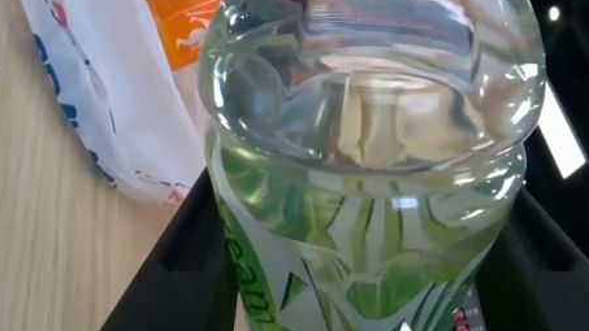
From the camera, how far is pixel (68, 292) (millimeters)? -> Close to 218 millimeters.
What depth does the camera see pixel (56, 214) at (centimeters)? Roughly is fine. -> Roughly 22 centimeters from the viewpoint.
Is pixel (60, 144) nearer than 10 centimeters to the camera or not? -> no
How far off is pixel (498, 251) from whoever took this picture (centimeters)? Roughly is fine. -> That's 9 centimeters.
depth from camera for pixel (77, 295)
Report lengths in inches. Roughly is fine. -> Close to 9 inches.
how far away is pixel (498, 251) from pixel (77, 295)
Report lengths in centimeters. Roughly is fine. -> Looks like 21 centimeters.
